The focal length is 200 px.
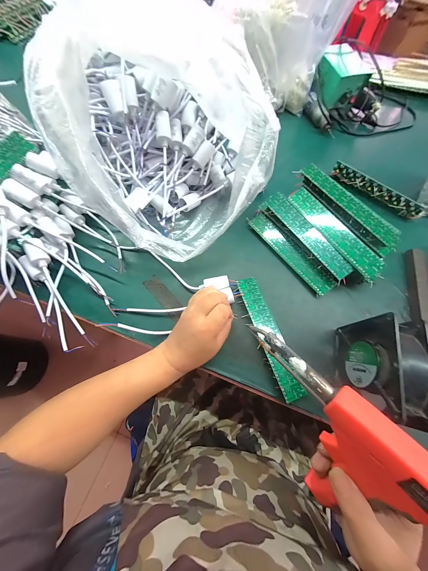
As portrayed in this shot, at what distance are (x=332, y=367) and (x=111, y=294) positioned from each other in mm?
399

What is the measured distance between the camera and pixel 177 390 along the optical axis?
1.460 feet

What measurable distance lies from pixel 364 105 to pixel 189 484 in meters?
0.90

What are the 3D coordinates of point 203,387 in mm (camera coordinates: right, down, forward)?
(-23, 223, 435)

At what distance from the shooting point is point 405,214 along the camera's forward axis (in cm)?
43.5

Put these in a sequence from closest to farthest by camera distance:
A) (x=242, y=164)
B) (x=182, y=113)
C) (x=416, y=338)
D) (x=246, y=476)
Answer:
(x=416, y=338) < (x=246, y=476) < (x=242, y=164) < (x=182, y=113)

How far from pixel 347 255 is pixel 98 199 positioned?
1.341 feet

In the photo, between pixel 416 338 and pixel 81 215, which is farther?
pixel 81 215

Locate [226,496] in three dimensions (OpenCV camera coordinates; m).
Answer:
(0.016, 0.256, 0.242)

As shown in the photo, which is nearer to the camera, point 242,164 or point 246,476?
point 246,476

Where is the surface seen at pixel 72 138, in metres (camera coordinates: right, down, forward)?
(-0.176, -0.183, 0.247)

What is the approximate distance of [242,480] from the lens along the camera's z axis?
10.70 inches

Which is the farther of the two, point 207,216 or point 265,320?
point 207,216

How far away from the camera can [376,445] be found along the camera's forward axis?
0.15 meters

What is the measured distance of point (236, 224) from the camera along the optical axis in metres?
0.43

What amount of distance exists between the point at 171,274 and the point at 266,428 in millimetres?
381

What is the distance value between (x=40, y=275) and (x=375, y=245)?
594 millimetres

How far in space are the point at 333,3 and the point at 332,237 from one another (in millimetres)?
532

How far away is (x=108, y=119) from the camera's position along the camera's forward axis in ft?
1.16

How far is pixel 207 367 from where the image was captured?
32.1 centimetres

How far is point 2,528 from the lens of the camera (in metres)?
0.16

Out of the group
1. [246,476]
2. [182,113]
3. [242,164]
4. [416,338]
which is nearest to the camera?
[416,338]

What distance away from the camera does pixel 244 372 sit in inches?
12.67
